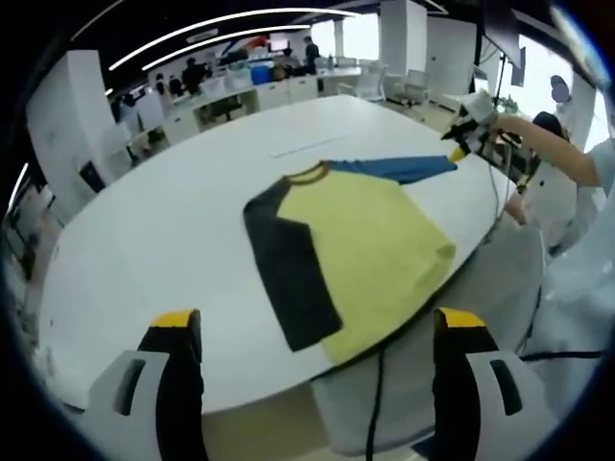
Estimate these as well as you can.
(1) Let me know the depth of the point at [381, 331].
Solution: Around 265 millimeters.
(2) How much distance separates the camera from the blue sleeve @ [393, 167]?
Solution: Looks like 542 millimeters.
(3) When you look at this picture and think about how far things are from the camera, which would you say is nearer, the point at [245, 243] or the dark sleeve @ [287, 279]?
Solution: The dark sleeve @ [287, 279] is nearer.
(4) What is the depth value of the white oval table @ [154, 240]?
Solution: The depth is 415 millimeters.
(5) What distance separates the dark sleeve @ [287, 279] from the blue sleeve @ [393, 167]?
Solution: It's about 427 millimeters.
